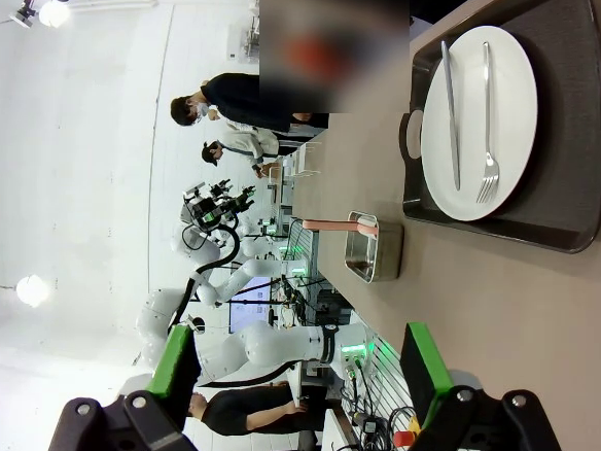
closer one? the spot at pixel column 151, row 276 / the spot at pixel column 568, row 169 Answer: the spot at pixel column 568, row 169
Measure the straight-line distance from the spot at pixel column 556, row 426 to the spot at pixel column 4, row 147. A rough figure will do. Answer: 211 inches
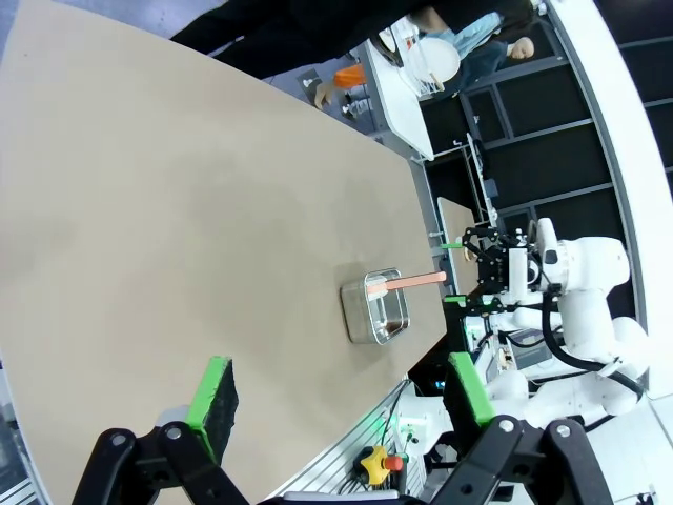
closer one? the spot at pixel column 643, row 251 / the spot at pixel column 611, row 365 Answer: the spot at pixel column 611, row 365
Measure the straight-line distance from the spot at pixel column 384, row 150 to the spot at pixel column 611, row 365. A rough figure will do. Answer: 31 inches
